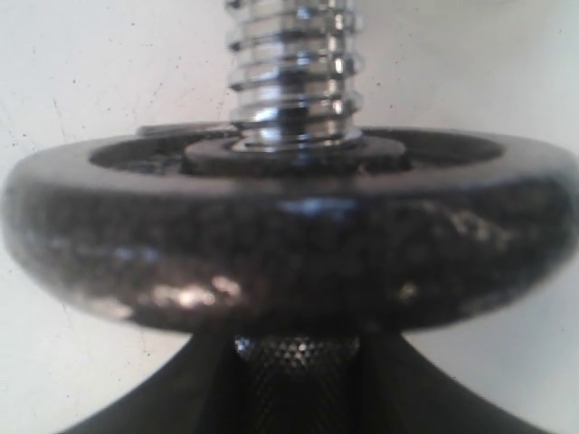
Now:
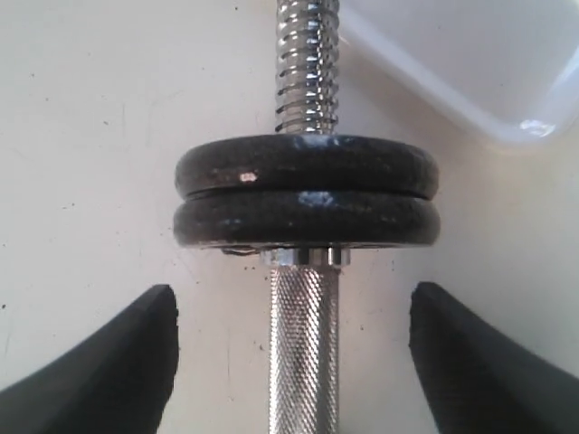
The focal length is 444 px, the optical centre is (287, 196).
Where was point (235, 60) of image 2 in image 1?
out of view
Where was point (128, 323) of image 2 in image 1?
on the gripper
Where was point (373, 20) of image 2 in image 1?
out of view
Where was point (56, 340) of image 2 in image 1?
out of view
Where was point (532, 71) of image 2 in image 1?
out of view
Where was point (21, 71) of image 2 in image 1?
out of view
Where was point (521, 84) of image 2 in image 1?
out of view
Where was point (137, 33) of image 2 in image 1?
out of view
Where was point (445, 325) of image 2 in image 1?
on the gripper
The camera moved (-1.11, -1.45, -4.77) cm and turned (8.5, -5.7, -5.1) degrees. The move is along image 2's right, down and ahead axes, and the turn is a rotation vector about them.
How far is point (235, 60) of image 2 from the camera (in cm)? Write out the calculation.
Match in image 1: out of view, so can't triangulate
Depth ≈ 22.6 cm
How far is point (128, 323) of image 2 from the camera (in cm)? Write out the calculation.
Match in image 1: it moves with the camera, so can't triangulate
Depth ≈ 9.3 cm
